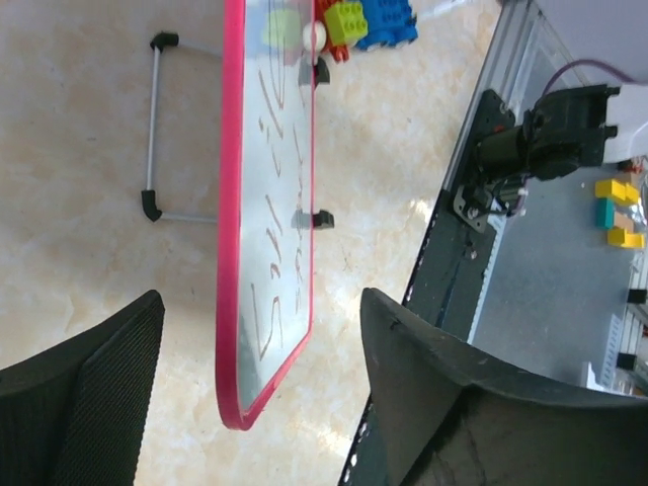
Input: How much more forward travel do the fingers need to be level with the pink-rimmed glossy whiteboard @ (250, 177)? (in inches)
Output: Roughly 1.2 inches.
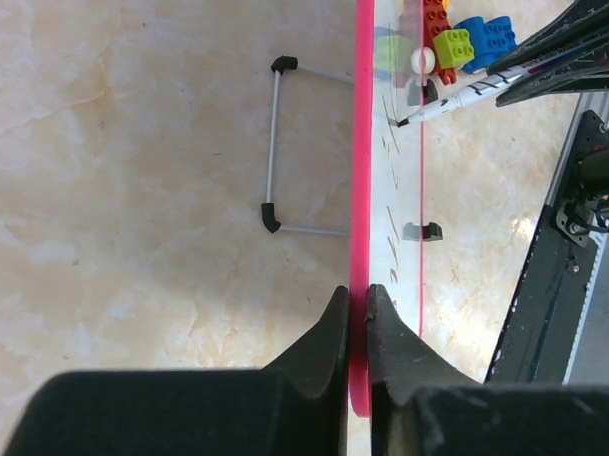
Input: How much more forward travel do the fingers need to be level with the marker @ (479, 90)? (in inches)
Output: Roughly 4.9 inches.
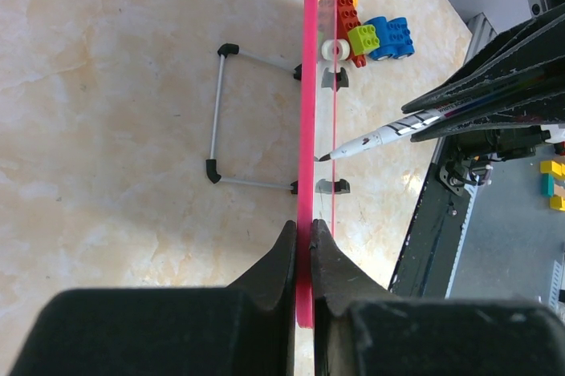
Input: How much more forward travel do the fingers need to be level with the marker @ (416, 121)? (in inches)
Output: Roughly 2.6 inches.
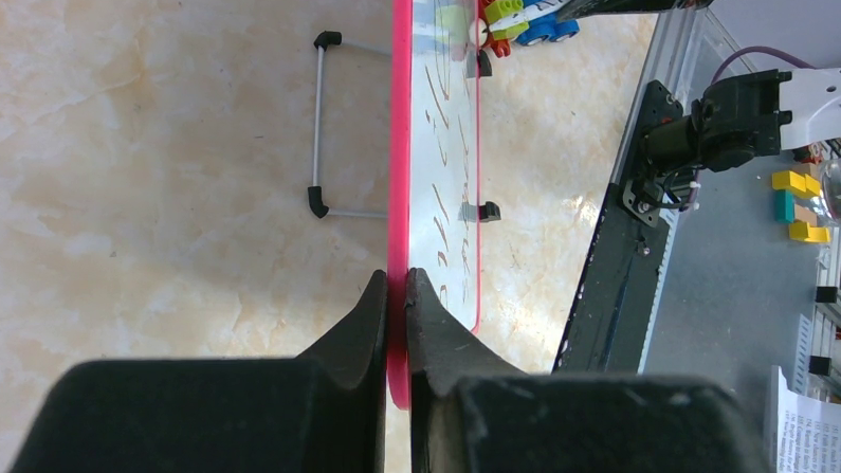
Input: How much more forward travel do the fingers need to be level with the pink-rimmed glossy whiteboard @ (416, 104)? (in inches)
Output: Roughly 1.9 inches.
